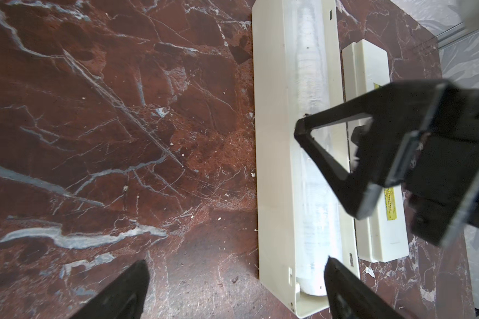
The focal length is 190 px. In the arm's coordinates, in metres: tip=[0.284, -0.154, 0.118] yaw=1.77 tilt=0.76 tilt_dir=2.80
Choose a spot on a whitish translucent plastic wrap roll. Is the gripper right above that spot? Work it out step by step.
Whitish translucent plastic wrap roll: pixel (318, 231)
Spot straight below the gripper: (189, 232)
Offset right in the image: about 0.110 m
Offset up in the image: about 0.002 m
Image right, in the arm's axes = (cos(yaw), sin(yaw)) = (cos(1.77), sin(1.77)) = (-0.198, 0.980)
Image up, in the arm's axes = (-sin(yaw), cos(yaw)) = (-0.980, -0.198)
Move = offset right * image right + offset up * image up = 0.110 * (-0.198, 0.980) + 0.002 * (-0.980, -0.198) = (-0.024, 0.107) m
Target = tip + move = (0.284, -0.154) + (-0.024, 0.107) = (0.260, -0.047) m
Length of the move = sqrt((-0.024)^2 + 0.107^2) = 0.110 m
Lined up (within 0.02 m)? 0.110 >= 0.02, so no
